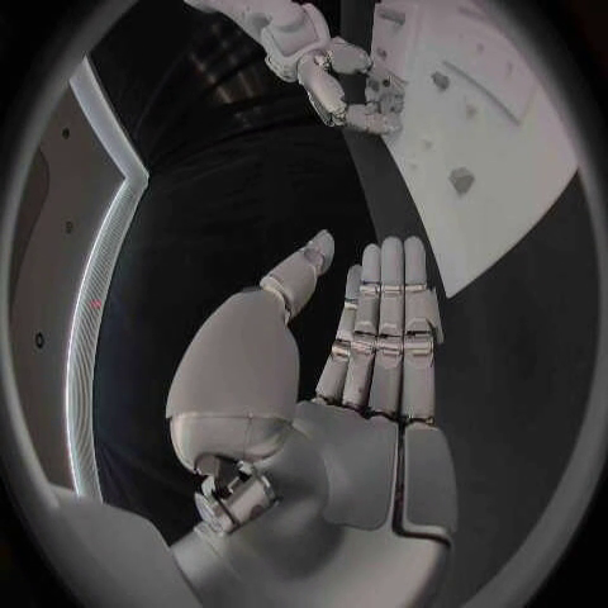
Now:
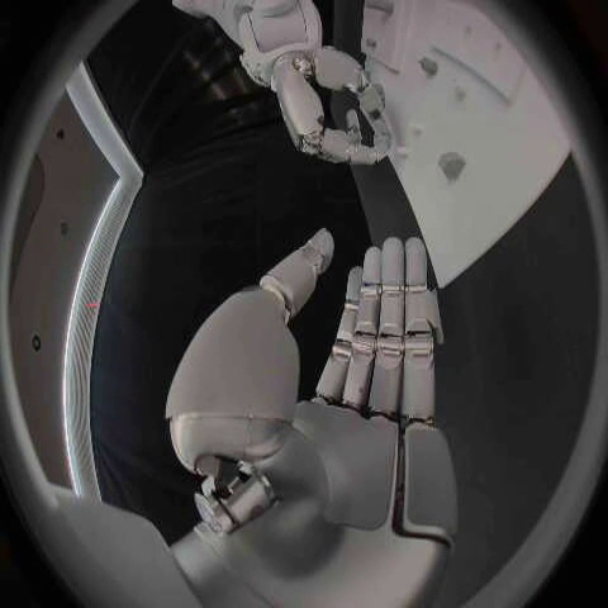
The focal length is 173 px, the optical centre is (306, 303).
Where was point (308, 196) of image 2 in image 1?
[313, 200]
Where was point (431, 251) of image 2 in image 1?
[440, 262]
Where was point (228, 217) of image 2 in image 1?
[233, 219]
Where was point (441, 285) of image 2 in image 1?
[449, 295]
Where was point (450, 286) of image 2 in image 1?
[457, 296]
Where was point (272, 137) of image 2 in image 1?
[277, 140]
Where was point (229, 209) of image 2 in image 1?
[235, 212]
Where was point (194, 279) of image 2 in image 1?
[199, 281]
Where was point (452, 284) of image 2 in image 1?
[460, 294]
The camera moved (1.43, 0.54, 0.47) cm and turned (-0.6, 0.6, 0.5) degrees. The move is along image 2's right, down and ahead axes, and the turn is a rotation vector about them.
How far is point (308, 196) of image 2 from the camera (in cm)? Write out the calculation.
In image 1: (313, 200)
Lens distortion: too large to triangulate
Estimated depth ≈ 88.0 cm
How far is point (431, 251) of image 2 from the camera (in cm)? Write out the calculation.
In image 1: (440, 262)
Lens distortion: too large to triangulate
Estimated depth ≈ 17.8 cm
